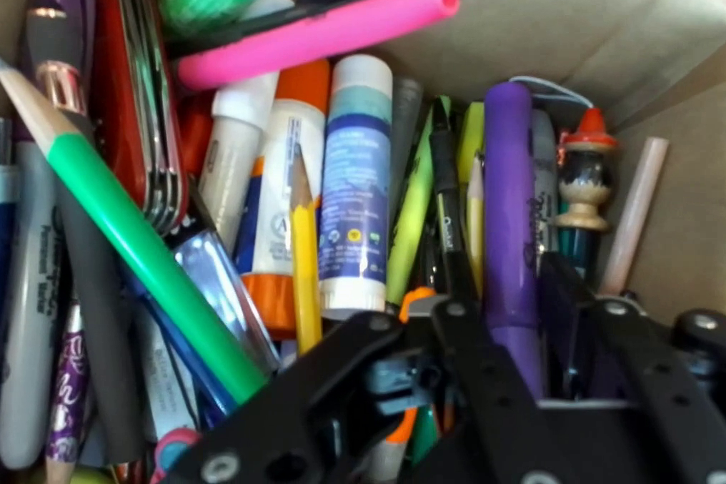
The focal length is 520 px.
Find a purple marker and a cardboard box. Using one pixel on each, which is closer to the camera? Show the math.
Purple marker: at (509, 205), depth ≈ 17.9 cm
Cardboard box: at (698, 205), depth ≈ 15.6 cm
Compare the depths: 15.6 < 17.9
Closer to the camera: cardboard box
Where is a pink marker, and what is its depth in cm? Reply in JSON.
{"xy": [322, 33], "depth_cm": 13.1}
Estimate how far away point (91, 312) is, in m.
0.140
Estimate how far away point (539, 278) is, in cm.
17.1
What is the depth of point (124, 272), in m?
0.145
